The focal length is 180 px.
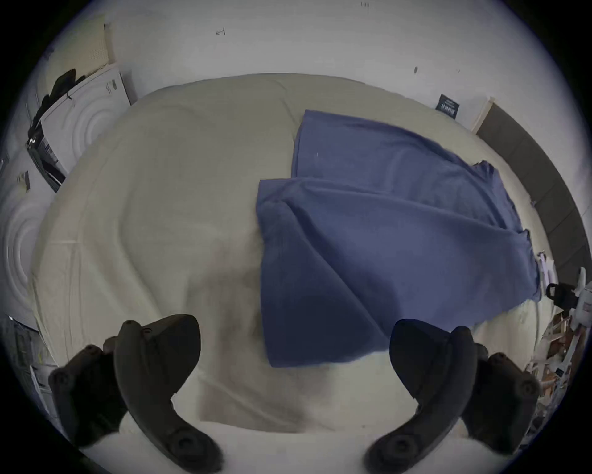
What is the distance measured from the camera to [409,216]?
0.574 feet

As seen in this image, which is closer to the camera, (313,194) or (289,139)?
(313,194)

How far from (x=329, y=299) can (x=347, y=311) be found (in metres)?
0.018

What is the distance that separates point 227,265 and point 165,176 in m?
0.156

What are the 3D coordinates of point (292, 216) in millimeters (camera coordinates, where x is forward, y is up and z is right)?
(149, 18, -4)

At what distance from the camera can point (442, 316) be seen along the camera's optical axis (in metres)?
0.119

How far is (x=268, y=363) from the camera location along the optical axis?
10.2 cm

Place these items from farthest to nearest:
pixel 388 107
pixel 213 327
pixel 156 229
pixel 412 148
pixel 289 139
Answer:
pixel 388 107, pixel 412 148, pixel 289 139, pixel 156 229, pixel 213 327

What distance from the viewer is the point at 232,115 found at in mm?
251

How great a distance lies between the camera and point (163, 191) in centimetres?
16.3

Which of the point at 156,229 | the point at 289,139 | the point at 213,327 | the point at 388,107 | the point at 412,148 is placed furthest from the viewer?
the point at 388,107

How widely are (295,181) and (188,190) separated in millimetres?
118

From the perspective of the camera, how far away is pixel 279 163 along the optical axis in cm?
18.7

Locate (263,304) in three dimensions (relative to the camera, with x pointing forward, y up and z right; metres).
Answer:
(0.119, -0.048, -0.024)

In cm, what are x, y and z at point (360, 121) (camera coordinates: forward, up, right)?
(27.2, 22.1, 12.2)

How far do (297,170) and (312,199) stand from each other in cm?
4.6

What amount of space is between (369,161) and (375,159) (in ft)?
0.047

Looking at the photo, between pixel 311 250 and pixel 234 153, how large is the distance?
0.519 feet

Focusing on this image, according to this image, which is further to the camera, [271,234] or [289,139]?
[289,139]

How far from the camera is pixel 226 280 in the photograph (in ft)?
0.409

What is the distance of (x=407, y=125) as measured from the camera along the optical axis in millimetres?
310

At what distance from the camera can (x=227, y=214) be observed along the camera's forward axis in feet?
0.497
